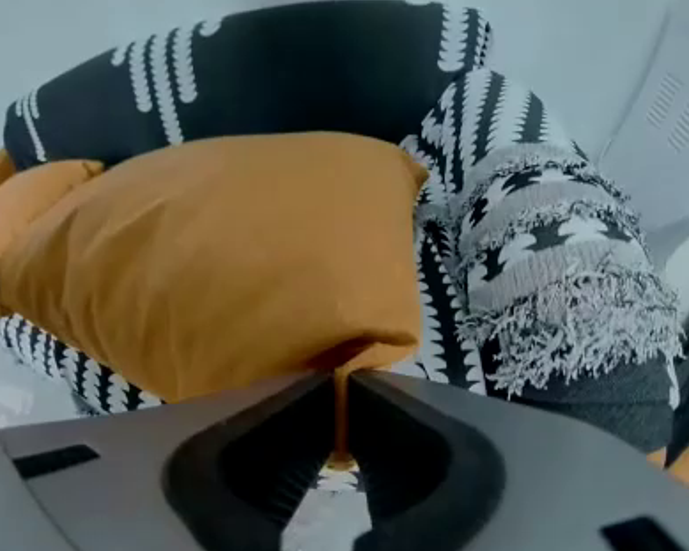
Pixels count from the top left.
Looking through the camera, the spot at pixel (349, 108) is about 42.4 cm away.
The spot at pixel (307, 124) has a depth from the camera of 45.3 cm.
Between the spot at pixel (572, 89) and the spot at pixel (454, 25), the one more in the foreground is the spot at pixel (454, 25).
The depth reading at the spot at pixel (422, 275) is 33.6 cm.
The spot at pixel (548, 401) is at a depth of 16.0 cm.
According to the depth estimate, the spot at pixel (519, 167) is 22.5 cm from the camera.
